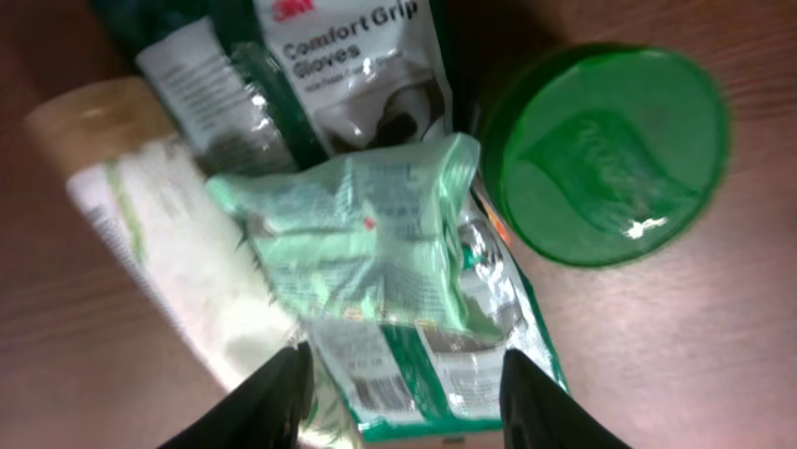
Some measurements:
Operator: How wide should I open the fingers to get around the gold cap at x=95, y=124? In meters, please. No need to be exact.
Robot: ~0.03 m
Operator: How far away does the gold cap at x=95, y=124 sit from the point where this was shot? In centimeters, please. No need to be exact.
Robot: ~15 cm
